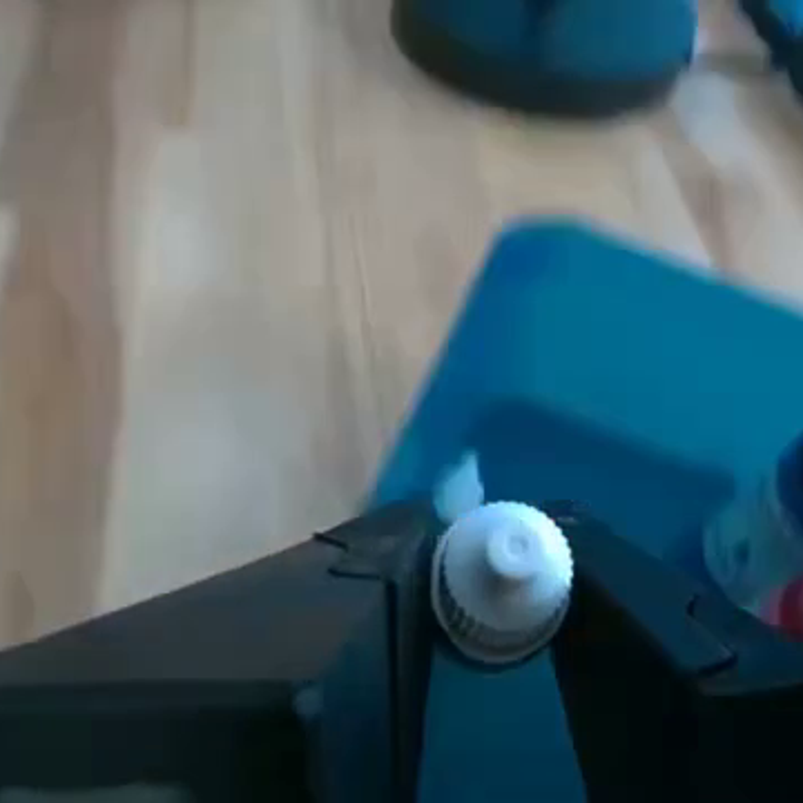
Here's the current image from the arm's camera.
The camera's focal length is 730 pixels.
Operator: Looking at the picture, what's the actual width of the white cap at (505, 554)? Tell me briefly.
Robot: The white cap at (505, 554): about 16 millimetres.
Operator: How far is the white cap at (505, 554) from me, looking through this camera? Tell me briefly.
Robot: Depth: 81 millimetres.
